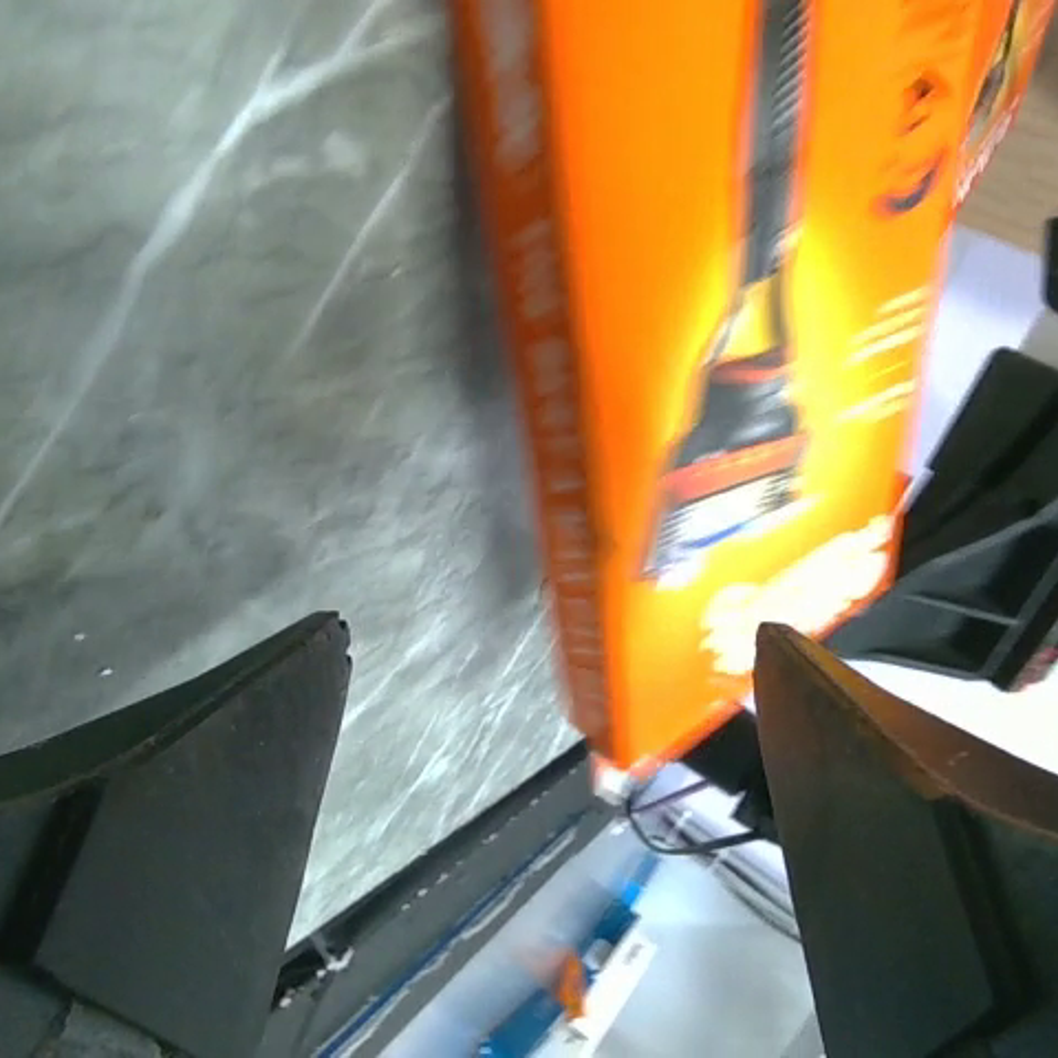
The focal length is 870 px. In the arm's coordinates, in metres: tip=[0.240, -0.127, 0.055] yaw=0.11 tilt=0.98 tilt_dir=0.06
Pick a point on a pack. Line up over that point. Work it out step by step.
Pack: pixel (741, 331)
Going straight down, the gripper lands at: (341, 510)
Error right in the picture ≈ 0.059 m
Error up in the picture ≈ 0.027 m
Picture right, in the arm's axes = (cos(yaw), sin(yaw)) = (cos(0.11), sin(0.11)) = (0.994, 0.110)
Picture up, in the arm's axes = (-sin(yaw), cos(yaw)) = (-0.110, 0.994)
Move = error right × picture right + error up × picture up = 0.059 × (0.994, 0.110) + 0.027 × (-0.110, 0.994) = (0.056, 0.033) m
Goal = tip + move = (0.240, -0.127) + (0.056, 0.033) = (0.296, -0.094) m
Length of the move = √(0.056² + 0.033²) = 0.065 m
Lined up before moving (within 0.02 m)? 0.065 ≥ 0.02, so no
